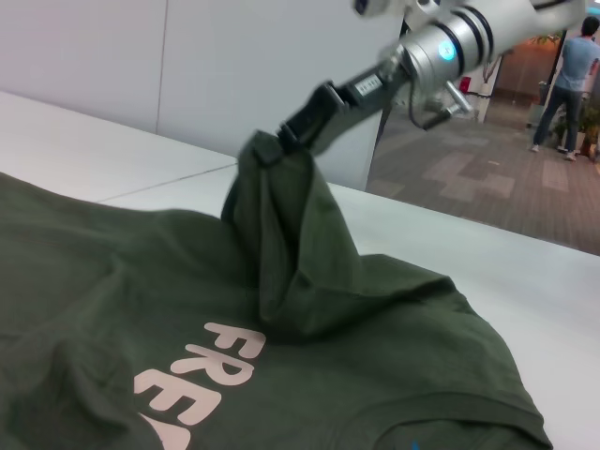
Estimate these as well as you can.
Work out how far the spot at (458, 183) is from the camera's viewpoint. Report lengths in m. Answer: 4.252 metres.
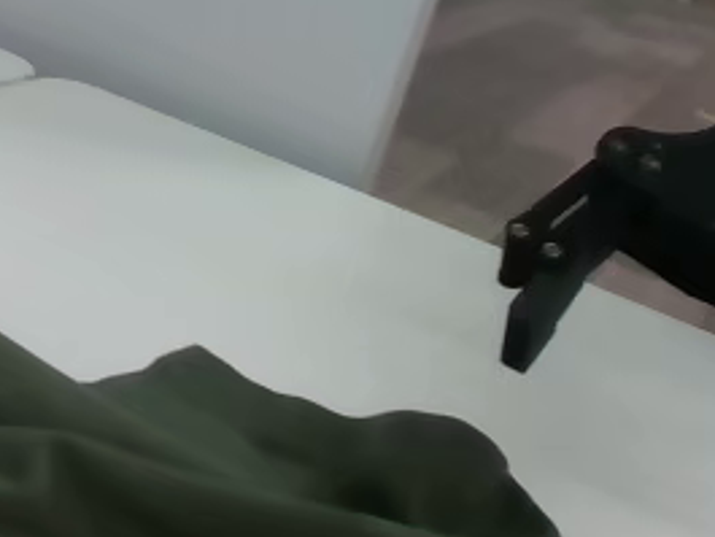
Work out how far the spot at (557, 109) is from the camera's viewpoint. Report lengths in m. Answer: 4.897 metres.
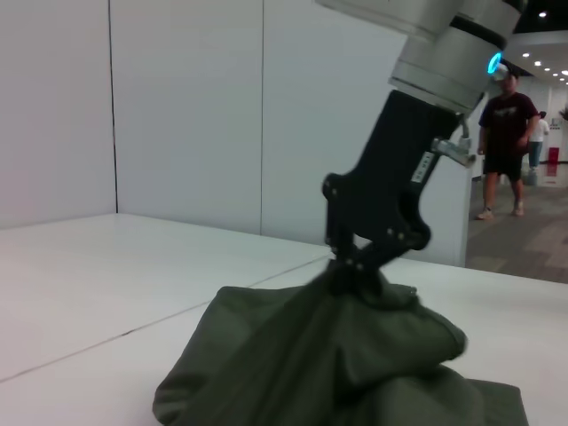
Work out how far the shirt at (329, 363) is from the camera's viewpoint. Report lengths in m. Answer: 0.341 metres.
